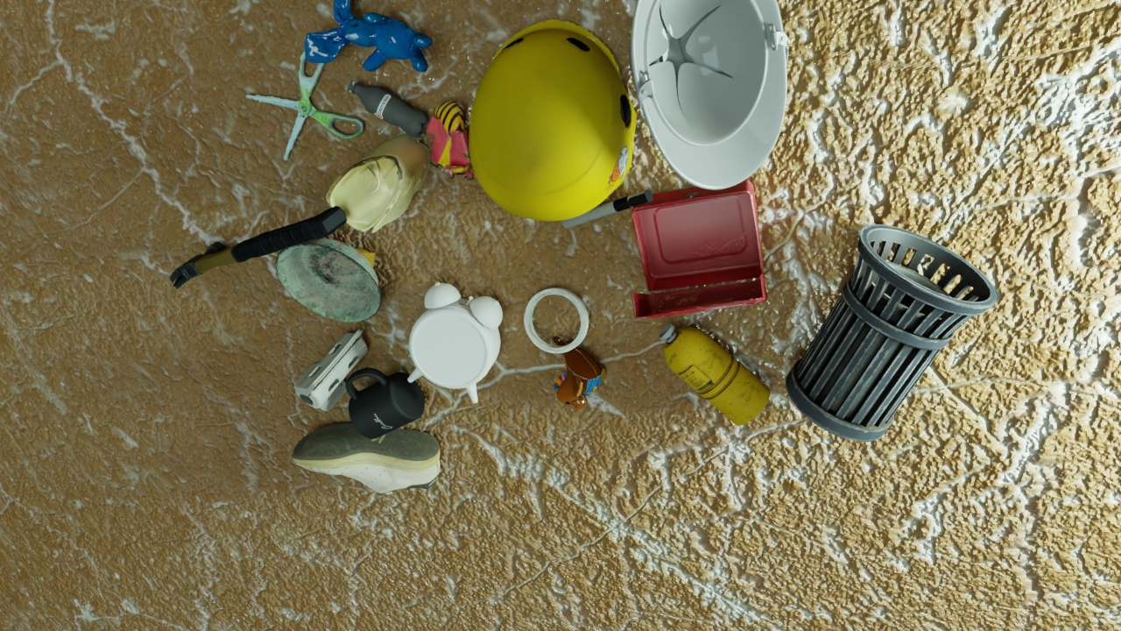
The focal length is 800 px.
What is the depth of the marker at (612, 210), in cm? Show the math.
Edge pixels: (562, 224), (652, 194)
Physical size across the view ≈ 12.2 cm
Apparent size = √((652 - 562)² + (224 - 194)²) = 95 px
Distance = focal length · physical size / apparent size = 800 · 12.2 / 95 = 102.7 cm
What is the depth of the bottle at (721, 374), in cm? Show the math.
Edge pixels: (664, 329), (759, 413)
Physical size across the view ≈ 17.3 cm
Apparent size = √((759 - 664)² + (413 - 329)²) = 127 px
Distance = focal length · physical size / apparent size = 800 · 17.3 / 127 = 109.0 cm
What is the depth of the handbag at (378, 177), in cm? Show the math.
Edge pixels: (345, 222), (427, 149)
Physical size across the view ≈ 14.3 cm
Apparent size = √((427 - 345)² + (222 - 149)²) = 110 px
Distance = focal length · physical size / apparent size = 800 · 14.3 / 110 = 104.0 cm
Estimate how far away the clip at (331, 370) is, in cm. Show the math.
Edge pixels: (298, 396), (363, 331)
Physical size across the view ≈ 13.9 cm
Apparent size = √((363 - 298)² + (396 - 331)²) = 92 px
Distance = focal length · physical size / apparent size = 800 · 13.9 / 92 = 120.9 cm
